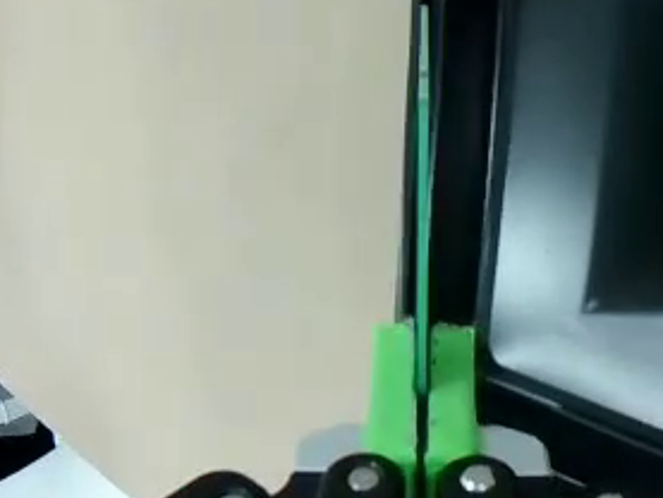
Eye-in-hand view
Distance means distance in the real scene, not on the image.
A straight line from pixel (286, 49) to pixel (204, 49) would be 1.9 inches long.
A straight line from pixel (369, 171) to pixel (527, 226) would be 2.6 inches long.
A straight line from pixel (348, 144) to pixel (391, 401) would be 7.4 inches long.
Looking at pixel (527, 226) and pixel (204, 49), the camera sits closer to pixel (527, 226).
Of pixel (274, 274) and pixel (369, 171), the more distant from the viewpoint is pixel (274, 274).
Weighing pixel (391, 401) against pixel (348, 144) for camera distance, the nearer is pixel (391, 401).
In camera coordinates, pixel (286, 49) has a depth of 12.3 inches.
